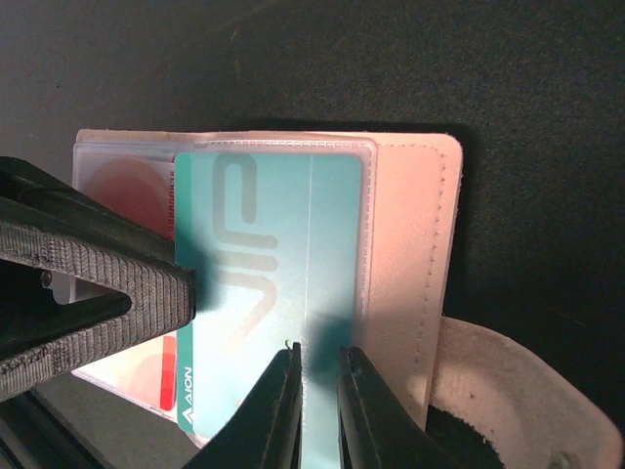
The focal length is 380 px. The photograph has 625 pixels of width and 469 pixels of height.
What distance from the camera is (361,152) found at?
0.090 metres

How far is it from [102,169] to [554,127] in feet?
0.466

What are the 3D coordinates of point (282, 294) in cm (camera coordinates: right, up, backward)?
(-0.7, -1.6, -10.1)

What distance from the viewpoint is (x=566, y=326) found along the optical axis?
76 millimetres

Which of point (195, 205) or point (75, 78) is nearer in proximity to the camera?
point (195, 205)

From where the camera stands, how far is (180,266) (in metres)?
0.108

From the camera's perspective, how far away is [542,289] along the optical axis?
0.255 ft

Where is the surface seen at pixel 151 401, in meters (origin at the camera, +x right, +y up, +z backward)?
(-0.056, -0.059, -0.135)

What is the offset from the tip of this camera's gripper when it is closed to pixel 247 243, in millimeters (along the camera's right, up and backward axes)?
(-19, 31, -9)

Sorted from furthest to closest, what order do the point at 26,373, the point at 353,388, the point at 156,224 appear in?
the point at 156,224 > the point at 26,373 > the point at 353,388

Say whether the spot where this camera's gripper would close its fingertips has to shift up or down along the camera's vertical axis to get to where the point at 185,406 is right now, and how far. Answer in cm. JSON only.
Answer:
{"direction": "down", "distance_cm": 2.1}

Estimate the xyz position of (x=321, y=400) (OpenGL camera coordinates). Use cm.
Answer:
(0.3, -4.3, -10.0)

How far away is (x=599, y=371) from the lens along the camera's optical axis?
0.240 ft

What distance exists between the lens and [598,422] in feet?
0.227

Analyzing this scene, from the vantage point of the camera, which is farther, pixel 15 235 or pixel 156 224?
pixel 156 224

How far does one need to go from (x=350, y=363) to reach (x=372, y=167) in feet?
0.145

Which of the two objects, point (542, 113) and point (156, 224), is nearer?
point (542, 113)

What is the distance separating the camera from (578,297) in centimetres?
7.4

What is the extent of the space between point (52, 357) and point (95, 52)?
0.435 ft

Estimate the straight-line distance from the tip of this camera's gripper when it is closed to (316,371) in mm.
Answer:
5

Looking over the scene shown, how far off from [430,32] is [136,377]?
0.474 feet

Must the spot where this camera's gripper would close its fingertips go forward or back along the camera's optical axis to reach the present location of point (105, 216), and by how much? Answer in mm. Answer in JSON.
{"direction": "forward", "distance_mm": 22}

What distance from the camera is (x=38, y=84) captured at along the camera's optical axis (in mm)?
194

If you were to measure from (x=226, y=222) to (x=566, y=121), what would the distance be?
0.082 meters

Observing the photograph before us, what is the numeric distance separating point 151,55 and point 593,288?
0.155 metres

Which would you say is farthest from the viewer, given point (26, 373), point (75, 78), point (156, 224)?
point (75, 78)

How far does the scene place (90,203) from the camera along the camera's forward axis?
0.387ft
